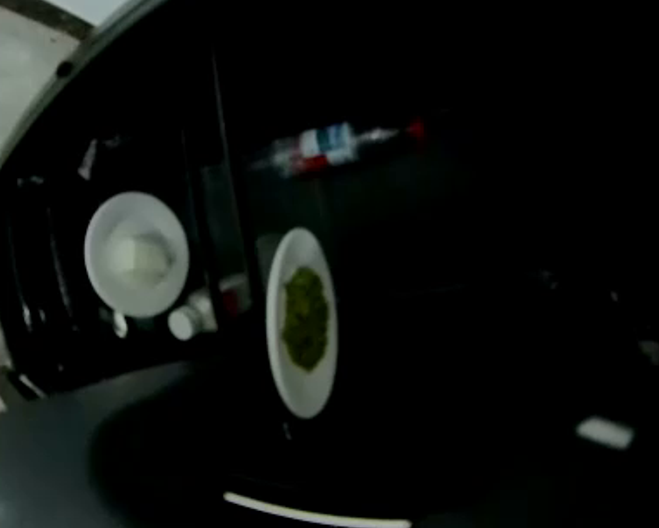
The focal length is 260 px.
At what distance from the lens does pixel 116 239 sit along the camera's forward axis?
236mm

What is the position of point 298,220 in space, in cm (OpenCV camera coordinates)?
(-4.9, -6.8, 40.8)

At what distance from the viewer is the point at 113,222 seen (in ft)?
0.76

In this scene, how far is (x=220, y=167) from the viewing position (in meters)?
0.40

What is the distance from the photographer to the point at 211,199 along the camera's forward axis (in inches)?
16.47

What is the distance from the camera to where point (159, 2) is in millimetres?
89

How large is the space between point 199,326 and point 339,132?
311mm

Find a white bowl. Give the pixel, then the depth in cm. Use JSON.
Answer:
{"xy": [137, 253], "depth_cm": 24.4}

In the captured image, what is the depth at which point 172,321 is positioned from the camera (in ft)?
0.96

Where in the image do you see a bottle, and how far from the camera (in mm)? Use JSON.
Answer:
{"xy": [332, 149], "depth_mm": 325}

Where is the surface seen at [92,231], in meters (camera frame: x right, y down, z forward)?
(-0.240, -0.026, 0.204)

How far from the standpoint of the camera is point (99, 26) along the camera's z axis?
0.328 feet

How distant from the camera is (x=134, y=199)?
0.843ft
